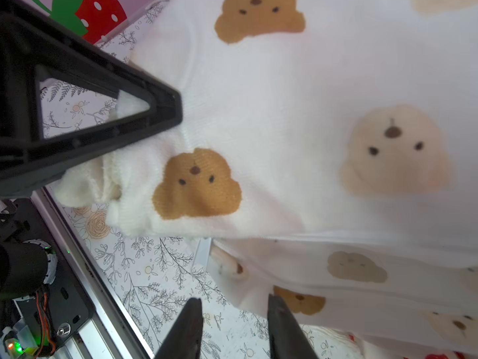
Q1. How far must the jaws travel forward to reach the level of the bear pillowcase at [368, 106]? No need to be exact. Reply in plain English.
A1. Projected onto the approach axis, the distance from the fingertips to the bear pillowcase at [368, 106] comes to 41 mm.

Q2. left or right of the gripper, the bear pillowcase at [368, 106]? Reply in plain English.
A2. Relative to my fingers, the bear pillowcase at [368, 106] is on my right.

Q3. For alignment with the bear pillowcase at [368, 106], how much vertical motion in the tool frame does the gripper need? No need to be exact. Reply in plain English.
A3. In the wrist view, the vertical jog that puts the tool tip in line with the bear pillowcase at [368, 106] is 74 mm up.

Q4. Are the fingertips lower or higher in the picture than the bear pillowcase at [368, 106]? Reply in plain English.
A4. The fingertips are lower in the picture.

